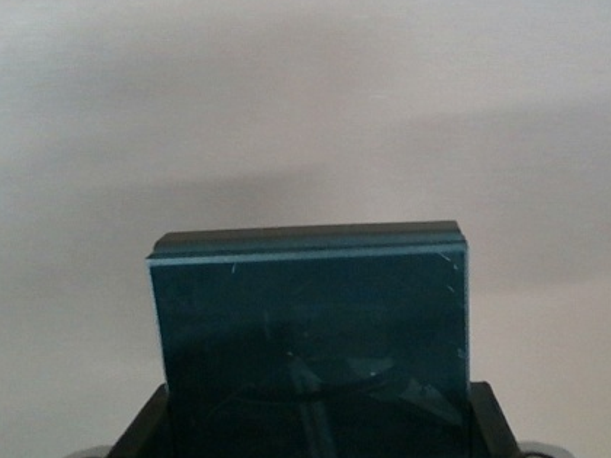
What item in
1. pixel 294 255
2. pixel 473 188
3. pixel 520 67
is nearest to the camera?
pixel 294 255

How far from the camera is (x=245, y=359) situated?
0.135 metres

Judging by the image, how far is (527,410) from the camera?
292mm

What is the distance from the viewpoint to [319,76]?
22.8 cm

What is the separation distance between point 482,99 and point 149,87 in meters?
0.138

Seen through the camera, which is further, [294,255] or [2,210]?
[2,210]

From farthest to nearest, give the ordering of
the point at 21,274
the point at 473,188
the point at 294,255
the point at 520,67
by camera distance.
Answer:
1. the point at 21,274
2. the point at 473,188
3. the point at 520,67
4. the point at 294,255

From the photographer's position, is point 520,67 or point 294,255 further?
point 520,67

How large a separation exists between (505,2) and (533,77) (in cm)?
3.3

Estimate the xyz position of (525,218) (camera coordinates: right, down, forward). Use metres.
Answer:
(0.100, -0.005, 0.248)

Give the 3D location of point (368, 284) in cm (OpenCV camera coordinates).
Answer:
(1.4, 1.2, 12.6)

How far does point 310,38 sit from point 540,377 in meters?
0.203

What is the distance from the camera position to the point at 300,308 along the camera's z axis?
13.0cm

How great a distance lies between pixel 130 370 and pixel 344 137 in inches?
6.17

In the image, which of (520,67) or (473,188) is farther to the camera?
(473,188)

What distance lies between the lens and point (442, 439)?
0.137 meters

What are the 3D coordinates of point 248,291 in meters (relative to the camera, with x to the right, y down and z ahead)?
(-0.013, 0.014, 0.129)

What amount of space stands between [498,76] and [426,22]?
0.122ft

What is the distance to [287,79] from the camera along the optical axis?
22.9 centimetres

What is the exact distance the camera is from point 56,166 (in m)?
0.249

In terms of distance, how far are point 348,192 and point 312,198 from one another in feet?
0.053

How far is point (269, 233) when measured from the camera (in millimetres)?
136

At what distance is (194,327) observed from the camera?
13.4cm
